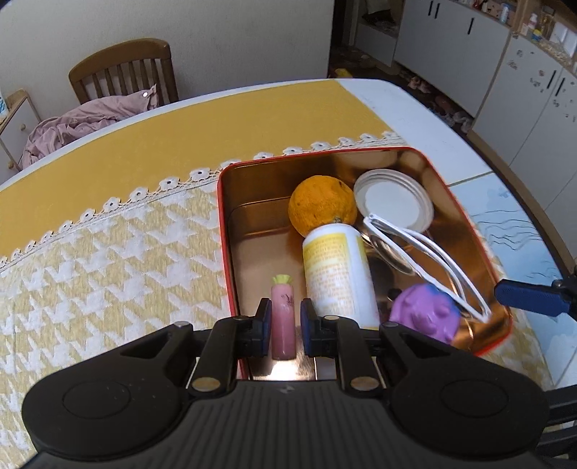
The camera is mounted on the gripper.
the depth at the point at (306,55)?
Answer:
The depth is 39.4 inches.
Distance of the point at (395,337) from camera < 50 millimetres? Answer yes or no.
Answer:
No.
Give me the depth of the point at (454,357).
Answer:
Depth: 2.4 inches.
